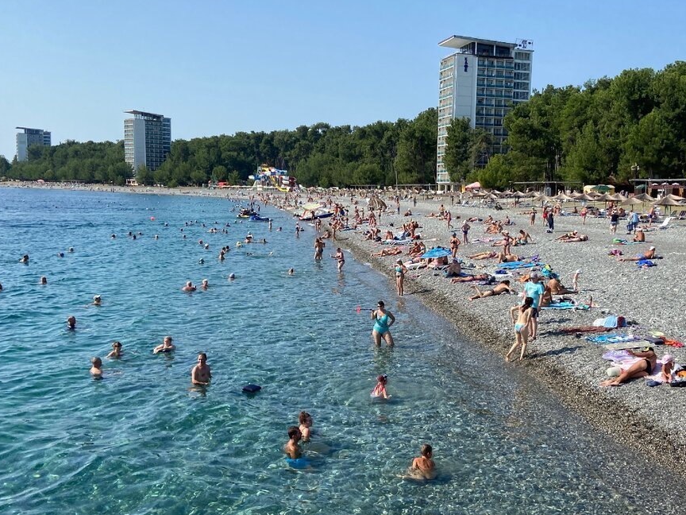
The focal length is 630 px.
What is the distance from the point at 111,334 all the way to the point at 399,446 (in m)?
12.7

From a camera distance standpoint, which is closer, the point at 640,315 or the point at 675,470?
the point at 675,470

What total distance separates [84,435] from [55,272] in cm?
2622

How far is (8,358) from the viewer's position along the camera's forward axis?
18.2 m

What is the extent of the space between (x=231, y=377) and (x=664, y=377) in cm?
979

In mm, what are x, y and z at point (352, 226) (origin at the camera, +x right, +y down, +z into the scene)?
(892, -2827, 58863)

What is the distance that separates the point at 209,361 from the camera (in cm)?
1702

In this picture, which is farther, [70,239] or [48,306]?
[70,239]

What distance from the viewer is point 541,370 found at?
48.1ft

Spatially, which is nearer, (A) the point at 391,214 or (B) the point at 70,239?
(B) the point at 70,239

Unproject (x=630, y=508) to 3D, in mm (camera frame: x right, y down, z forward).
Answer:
(4143, 3610, 8732)

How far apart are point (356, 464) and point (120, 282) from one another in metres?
24.3

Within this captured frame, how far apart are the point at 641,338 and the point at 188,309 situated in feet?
53.4

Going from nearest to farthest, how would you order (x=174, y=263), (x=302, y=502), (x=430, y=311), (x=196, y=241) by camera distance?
(x=302, y=502) < (x=430, y=311) < (x=174, y=263) < (x=196, y=241)

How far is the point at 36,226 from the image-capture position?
7499cm

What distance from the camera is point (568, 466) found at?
1011cm

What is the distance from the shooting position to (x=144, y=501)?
378 inches

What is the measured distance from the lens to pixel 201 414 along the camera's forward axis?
43.0ft

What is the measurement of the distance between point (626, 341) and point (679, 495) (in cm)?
655

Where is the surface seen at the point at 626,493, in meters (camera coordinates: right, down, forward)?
(4.28, 3.55, 9.15)

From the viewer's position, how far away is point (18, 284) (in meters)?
31.8

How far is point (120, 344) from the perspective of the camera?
1783 cm

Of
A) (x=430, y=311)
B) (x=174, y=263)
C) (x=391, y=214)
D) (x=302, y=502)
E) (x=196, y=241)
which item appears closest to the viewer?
(x=302, y=502)
